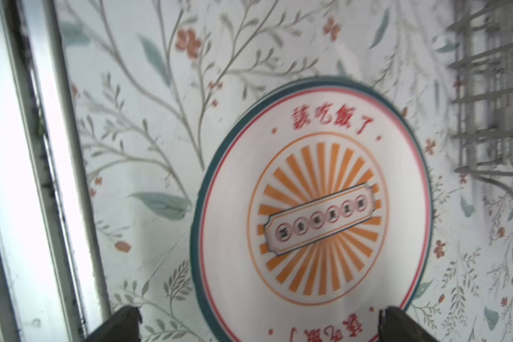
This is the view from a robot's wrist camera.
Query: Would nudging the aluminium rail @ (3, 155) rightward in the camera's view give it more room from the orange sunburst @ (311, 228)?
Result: no
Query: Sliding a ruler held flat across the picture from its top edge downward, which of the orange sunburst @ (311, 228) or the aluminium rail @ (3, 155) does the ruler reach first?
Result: the aluminium rail
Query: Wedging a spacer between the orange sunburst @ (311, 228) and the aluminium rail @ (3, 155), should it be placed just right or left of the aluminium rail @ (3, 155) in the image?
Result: right
